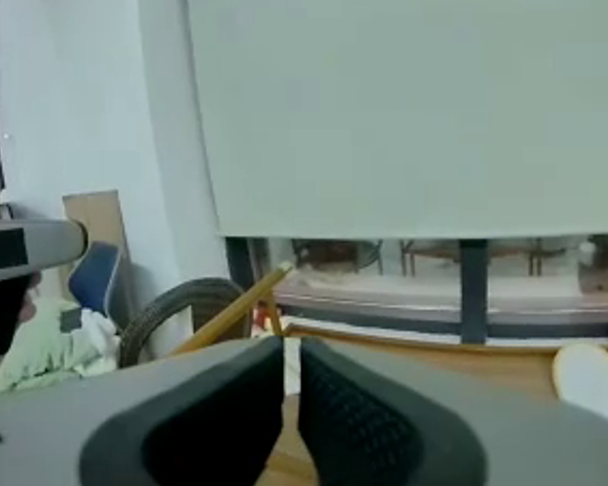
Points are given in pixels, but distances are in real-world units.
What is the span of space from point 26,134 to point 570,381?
2.748m

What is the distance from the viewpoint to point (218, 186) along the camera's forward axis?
47.04 inches

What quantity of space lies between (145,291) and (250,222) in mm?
587

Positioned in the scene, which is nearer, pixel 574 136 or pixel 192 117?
pixel 574 136

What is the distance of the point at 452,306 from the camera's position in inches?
43.69

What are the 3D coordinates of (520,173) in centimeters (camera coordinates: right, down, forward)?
(53.8, -15.5, 70.9)

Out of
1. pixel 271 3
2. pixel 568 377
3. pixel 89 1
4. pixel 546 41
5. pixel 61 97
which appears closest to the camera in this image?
pixel 568 377

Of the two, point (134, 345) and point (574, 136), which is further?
point (134, 345)

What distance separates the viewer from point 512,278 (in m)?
1.119

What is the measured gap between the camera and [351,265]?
145.5 cm

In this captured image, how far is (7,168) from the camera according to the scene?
2095 millimetres

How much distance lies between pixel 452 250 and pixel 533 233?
42.2cm

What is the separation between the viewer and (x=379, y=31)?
29.35 inches

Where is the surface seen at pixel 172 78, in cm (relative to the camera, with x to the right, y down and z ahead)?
(-48.4, -59.0, 103.2)

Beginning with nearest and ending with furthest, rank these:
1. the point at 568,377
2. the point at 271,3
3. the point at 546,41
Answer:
the point at 568,377 < the point at 546,41 < the point at 271,3

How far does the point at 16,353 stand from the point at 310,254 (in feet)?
4.156

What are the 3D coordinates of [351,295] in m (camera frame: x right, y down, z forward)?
(0.192, 0.216, 1.334)

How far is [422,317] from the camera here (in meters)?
1.094

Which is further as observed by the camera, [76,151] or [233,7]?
[76,151]

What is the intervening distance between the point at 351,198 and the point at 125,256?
3.278ft

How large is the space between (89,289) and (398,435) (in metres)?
1.312

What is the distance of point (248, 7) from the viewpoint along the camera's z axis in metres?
0.896

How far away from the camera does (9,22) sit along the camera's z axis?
1.569m
